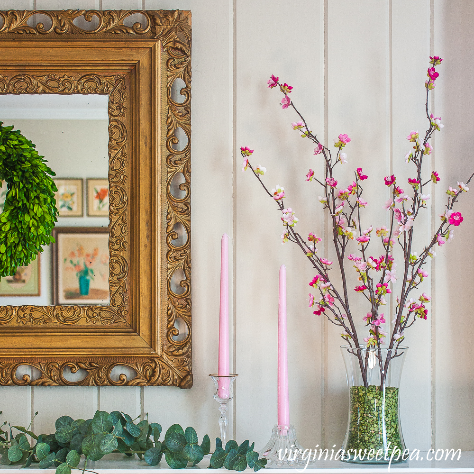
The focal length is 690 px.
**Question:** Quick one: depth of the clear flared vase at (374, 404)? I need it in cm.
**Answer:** Roughly 122.9cm from the viewpoint.

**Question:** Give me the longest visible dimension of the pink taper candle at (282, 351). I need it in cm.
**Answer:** I'd guess 28.4cm.

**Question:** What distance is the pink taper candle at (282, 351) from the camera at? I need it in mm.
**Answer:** The pink taper candle at (282, 351) sits about 1227mm away.

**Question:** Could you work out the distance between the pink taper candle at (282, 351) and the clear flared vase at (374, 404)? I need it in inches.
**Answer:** About 7.4in.

